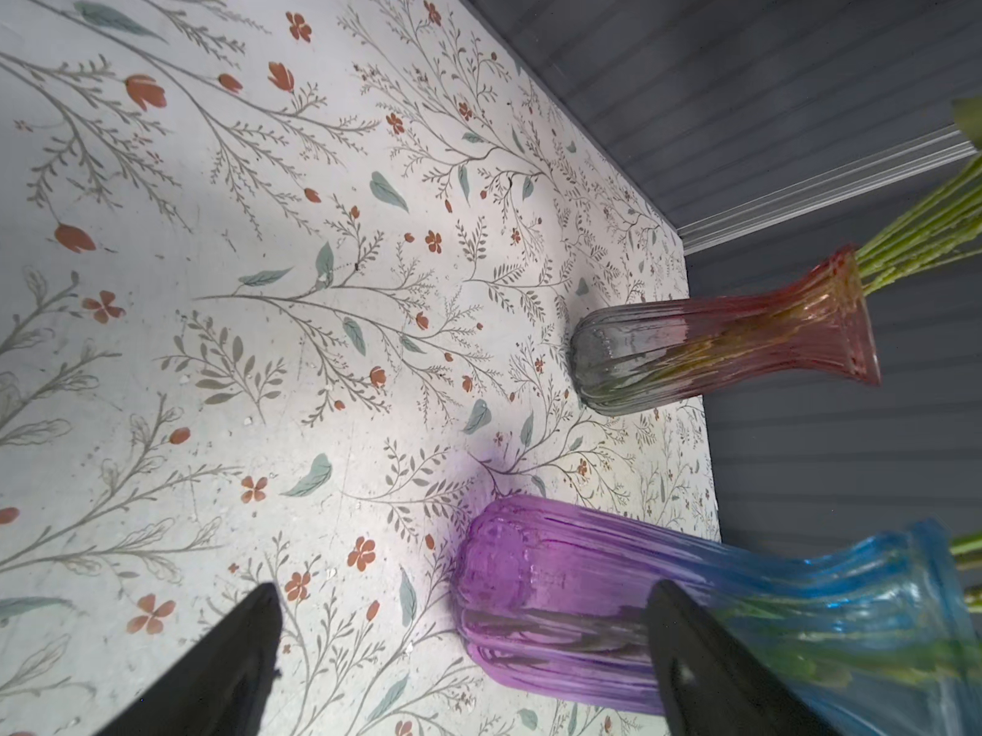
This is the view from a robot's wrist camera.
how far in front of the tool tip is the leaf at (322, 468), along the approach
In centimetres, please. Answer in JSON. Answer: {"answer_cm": 11.2}
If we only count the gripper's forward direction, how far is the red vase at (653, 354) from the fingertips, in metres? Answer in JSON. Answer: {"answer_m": 0.263}
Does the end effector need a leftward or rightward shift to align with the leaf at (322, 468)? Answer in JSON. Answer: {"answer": "left"}
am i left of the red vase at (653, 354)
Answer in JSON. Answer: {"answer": true}
